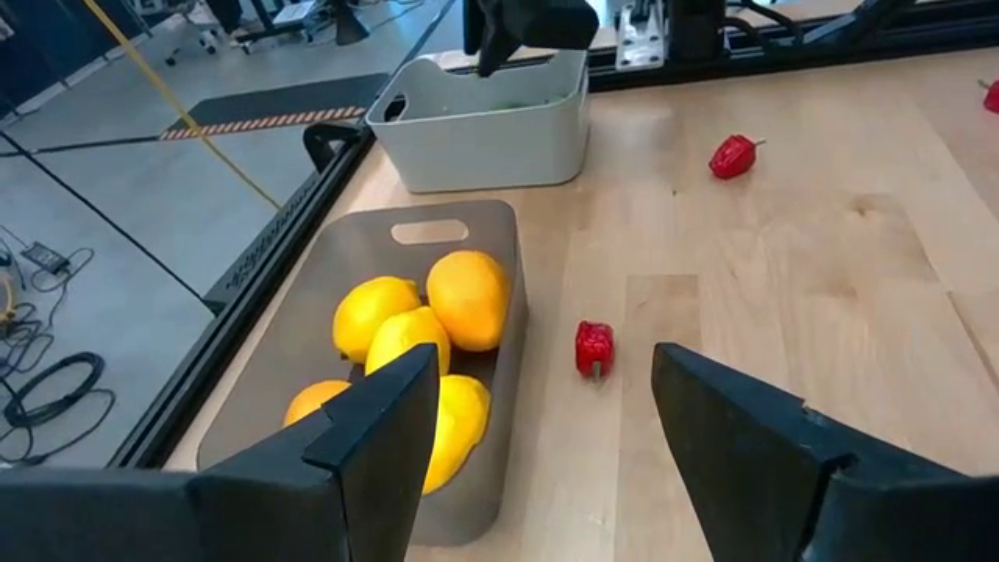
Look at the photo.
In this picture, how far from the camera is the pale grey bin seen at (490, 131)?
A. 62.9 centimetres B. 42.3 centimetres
B
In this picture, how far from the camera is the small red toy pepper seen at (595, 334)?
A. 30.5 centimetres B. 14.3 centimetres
A
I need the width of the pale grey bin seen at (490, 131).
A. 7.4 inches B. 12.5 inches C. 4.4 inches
A
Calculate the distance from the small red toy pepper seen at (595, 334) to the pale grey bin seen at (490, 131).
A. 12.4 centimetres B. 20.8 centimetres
B
